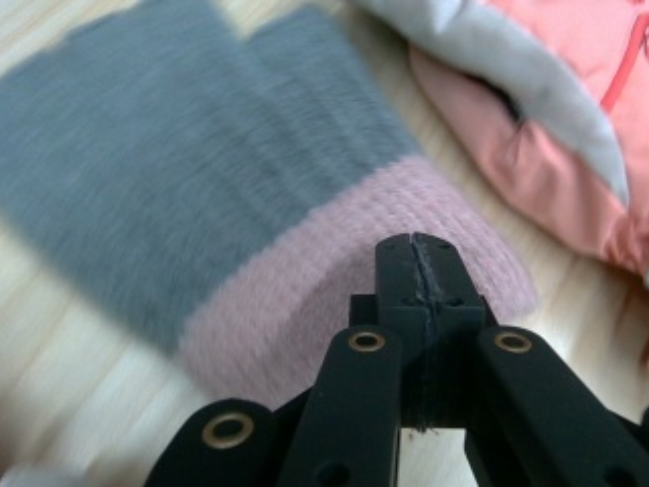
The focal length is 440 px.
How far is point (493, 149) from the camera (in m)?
0.128
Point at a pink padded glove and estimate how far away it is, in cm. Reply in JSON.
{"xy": [645, 157], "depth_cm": 10.7}
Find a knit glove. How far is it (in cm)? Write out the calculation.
Pixel: (191, 157)
Opposite edges: (114, 311), (384, 99)
Apparent span = sqrt((384 - 114)**2 + (311 - 99)**2) = 343 px
Real span ~ 10.4 cm
Depth = focal length * real span / apparent span = 440 * 10.4 / 343 = 13.3 cm
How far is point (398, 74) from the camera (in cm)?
15.9
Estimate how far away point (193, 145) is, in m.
0.129
